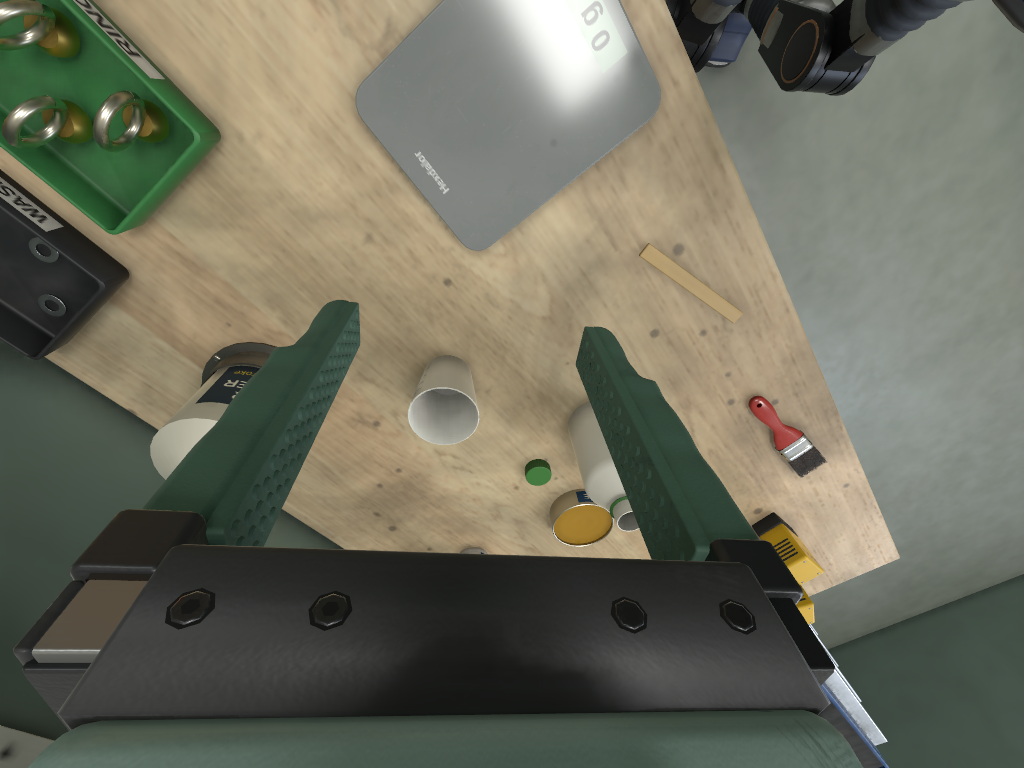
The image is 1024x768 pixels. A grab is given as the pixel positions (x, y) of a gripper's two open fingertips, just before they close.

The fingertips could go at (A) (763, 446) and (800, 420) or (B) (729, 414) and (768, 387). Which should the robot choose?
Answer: A

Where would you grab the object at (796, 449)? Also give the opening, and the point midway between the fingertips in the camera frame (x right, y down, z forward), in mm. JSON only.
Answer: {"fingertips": [[762, 453], [809, 421]], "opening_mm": 72, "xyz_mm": [381, 75, 625]}

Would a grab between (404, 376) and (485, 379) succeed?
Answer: Yes

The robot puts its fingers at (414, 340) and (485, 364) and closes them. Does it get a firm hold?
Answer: No

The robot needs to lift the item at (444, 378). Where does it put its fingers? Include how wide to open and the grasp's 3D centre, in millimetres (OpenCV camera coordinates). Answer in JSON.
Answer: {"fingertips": [[407, 377], [485, 382]], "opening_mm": 83, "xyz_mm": [-69, -4, 479]}

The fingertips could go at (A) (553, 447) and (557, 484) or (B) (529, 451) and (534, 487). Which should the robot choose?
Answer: B

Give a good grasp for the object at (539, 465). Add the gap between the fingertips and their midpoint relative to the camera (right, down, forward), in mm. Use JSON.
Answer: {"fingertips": [[517, 472], [556, 465]], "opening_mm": 55, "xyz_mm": [35, 118, 623]}

